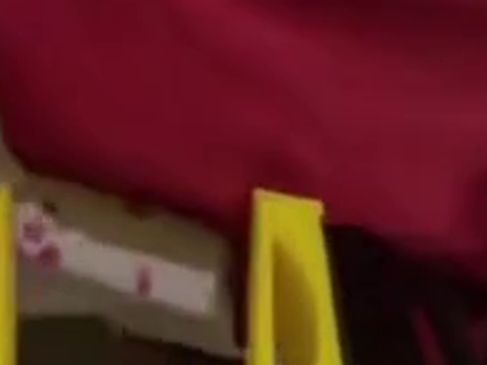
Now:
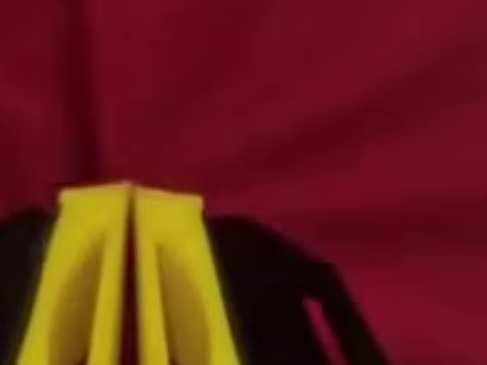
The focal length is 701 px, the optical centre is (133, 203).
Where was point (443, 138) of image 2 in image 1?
out of view
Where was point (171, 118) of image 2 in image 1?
out of view
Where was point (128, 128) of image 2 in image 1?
out of view
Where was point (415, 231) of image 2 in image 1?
out of view
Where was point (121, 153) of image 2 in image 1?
out of view
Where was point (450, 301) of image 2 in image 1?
out of view
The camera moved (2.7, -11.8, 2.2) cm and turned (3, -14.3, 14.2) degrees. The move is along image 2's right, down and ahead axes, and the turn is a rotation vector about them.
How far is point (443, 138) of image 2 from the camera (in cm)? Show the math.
Match in image 1: out of view, so can't triangulate
Depth by eye ≈ 20.1 cm
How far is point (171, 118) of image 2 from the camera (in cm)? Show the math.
Match in image 1: out of view, so can't triangulate
Depth by eye ≈ 20.0 cm
